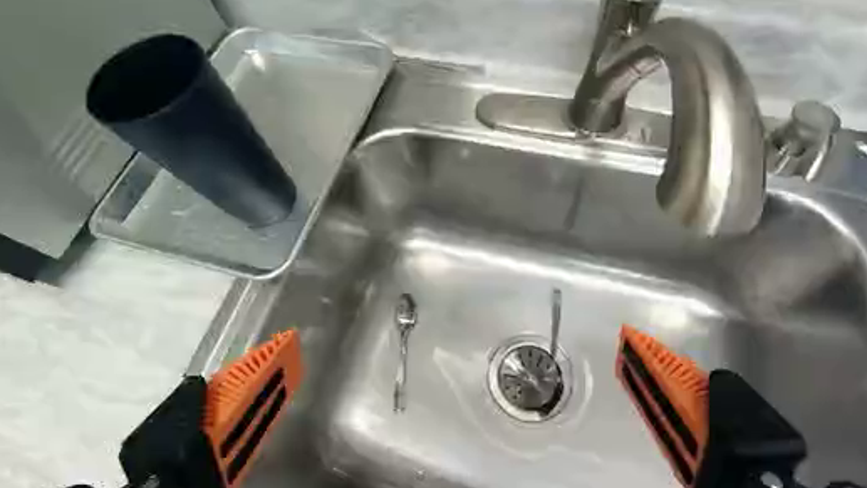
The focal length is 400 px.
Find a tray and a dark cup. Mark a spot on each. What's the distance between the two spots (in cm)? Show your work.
Tray: pixel (336, 98), depth ≈ 48.9 cm
Dark cup: pixel (208, 148), depth ≈ 30.4 cm
Gap across the image ≈ 11.4 cm
Depth gap = 48.9 − 30.4 = 18.5 cm
Distance = √(gap across the image² + depth gap²) = √(11.4² + 18.5²) = 21.7 cm
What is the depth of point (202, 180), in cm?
33.0
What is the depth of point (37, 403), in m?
0.353
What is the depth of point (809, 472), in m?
0.363
